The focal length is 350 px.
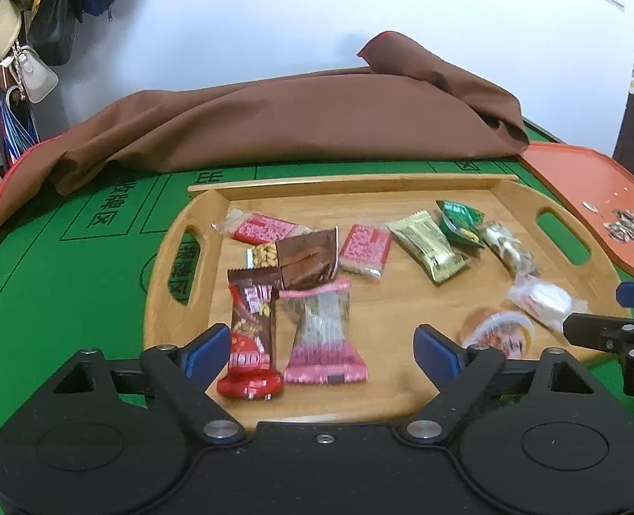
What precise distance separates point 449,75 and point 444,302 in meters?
0.516

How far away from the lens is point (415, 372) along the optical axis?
7.71 inches

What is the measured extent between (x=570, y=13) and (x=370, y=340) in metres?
1.293

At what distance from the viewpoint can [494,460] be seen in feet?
0.155

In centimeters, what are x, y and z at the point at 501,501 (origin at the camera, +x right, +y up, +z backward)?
(2.8, -3.8, -3.8)

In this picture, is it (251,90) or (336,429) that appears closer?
(336,429)

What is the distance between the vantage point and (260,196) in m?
0.350

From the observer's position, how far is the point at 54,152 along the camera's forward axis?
33.7cm

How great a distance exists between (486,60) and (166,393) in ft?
3.750

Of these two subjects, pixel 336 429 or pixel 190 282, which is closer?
pixel 336 429

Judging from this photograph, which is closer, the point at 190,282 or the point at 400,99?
the point at 190,282

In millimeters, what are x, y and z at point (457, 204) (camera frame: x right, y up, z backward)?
(127, 48, -294)

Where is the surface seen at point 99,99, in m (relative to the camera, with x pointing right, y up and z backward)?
(-0.664, 0.470, -0.819)

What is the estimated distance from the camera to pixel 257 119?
0.421 meters

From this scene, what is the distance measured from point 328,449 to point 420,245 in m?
0.235

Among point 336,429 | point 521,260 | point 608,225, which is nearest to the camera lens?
point 336,429

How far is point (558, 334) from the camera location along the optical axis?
20.5 cm

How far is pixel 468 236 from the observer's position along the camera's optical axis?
27.3 centimetres

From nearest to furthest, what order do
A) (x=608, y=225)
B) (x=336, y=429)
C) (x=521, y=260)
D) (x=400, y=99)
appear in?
(x=336, y=429) < (x=521, y=260) < (x=608, y=225) < (x=400, y=99)

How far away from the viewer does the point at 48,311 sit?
0.784 feet

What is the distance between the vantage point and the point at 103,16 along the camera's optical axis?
65.9cm

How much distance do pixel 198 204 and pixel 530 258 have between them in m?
0.294

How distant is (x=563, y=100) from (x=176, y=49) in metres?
1.289
